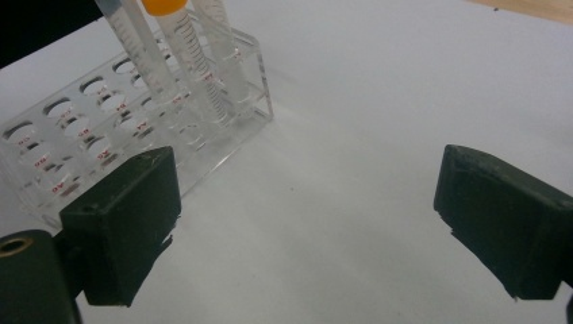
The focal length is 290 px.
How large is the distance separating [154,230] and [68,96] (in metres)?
0.156

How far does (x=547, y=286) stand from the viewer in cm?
6.5

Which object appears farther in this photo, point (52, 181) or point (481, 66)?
point (481, 66)

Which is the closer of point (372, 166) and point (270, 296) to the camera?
point (270, 296)

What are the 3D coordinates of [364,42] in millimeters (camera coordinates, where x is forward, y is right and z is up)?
(288, 77, 119)

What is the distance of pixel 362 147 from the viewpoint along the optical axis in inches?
8.57

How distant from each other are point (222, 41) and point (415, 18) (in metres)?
0.223

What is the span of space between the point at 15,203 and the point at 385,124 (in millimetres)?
294

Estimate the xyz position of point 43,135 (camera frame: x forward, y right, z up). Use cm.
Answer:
(16.4, -13.7, 1.5)

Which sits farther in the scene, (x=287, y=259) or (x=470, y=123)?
(x=470, y=123)

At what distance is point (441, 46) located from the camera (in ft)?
0.887

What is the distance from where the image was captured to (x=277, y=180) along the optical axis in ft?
0.692

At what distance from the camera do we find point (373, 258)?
0.173m

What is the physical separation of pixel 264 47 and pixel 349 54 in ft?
0.286

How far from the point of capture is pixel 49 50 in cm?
34.8

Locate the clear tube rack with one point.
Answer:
[135, 115]

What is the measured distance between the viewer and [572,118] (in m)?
0.210

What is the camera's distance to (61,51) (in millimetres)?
343
